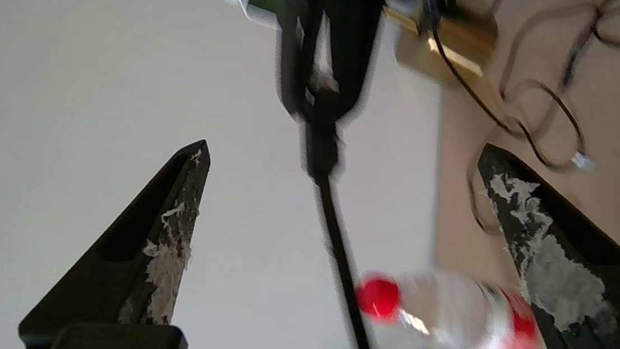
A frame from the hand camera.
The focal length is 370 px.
1. camera to the point at [459, 131] distance pls
Approx. 56.2 cm
2. Give me the range from the camera to the point at [547, 100].
Approx. 43.2 cm
3. Say how far the point at [547, 100] is from the point at [459, 131].
Approx. 14.3 cm
4. Which of these is closer to the viewer: the point at [154, 137] or the point at [568, 176]?
The point at [568, 176]
